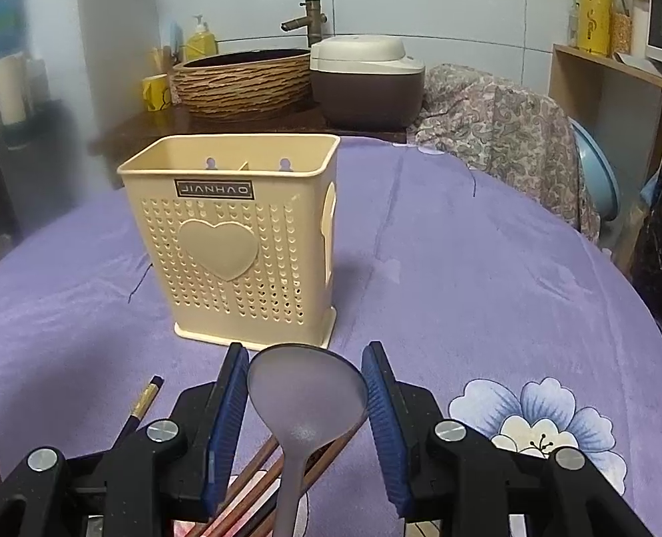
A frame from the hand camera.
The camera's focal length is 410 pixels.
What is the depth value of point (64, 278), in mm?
Around 394 mm.

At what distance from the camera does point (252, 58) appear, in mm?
Around 1048 mm.

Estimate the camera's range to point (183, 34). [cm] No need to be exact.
Around 112 cm.

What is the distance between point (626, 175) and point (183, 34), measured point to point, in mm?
Around 1435 mm.

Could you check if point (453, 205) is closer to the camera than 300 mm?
No.

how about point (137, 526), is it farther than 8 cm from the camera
No.

